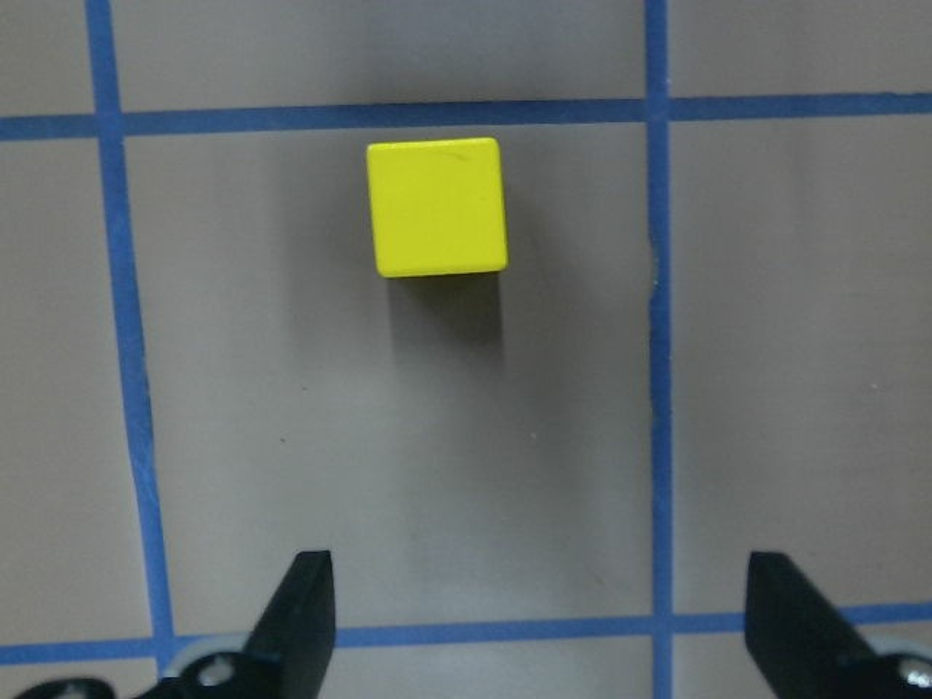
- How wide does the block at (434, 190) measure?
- About 4.9 centimeters across.
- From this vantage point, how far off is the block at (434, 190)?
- Close to 25.4 centimeters.
